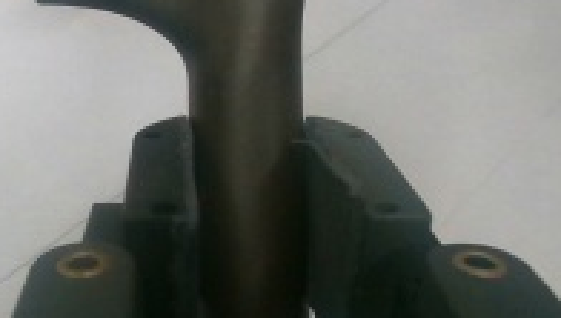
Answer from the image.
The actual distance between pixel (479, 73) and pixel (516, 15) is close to 4.9 cm.
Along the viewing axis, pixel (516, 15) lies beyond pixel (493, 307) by 25.8 cm.
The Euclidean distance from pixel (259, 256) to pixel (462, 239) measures 16.9 cm.
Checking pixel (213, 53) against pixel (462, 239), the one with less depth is pixel (213, 53).
